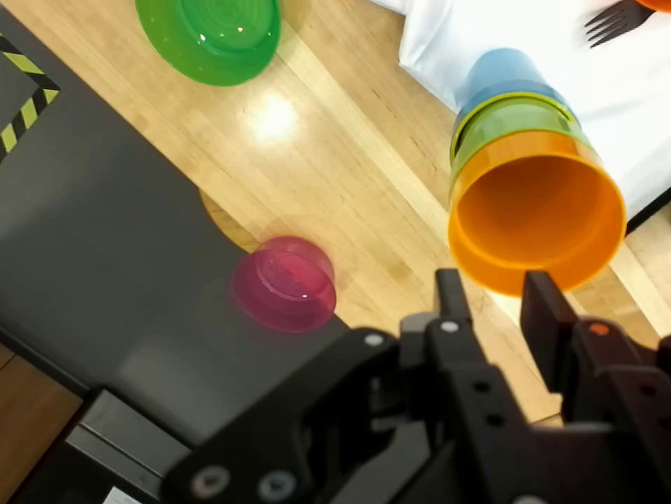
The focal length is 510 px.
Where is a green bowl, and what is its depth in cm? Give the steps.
Pixel: (212, 36)
Edge pixels: (151, 43), (277, 43)
Apparent size = 277 − 151 = 126 px
Real size ≈ 10.3 cm
Depth = focal length × real size ÷ apparent size = 510 × 10.3 ÷ 126 = 41.7 cm
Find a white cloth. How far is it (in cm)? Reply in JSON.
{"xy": [665, 89], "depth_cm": 45.0}
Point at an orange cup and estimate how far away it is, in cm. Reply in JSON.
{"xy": [538, 214], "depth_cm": 33.2}
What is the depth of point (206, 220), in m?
1.74
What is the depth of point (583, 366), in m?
0.12
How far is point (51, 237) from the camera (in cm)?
185.3
